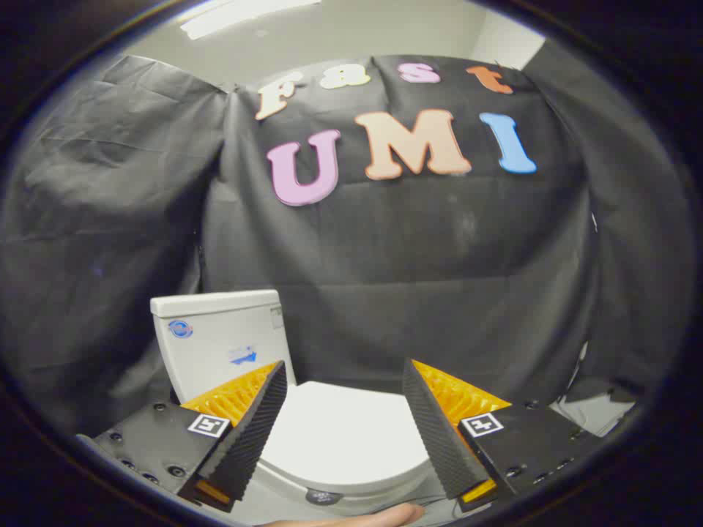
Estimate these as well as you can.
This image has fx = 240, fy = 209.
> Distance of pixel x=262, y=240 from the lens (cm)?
85.3 cm
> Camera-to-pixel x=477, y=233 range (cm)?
69.0 cm
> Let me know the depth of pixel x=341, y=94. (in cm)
77.3 cm
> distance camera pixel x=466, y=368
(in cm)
65.9 cm
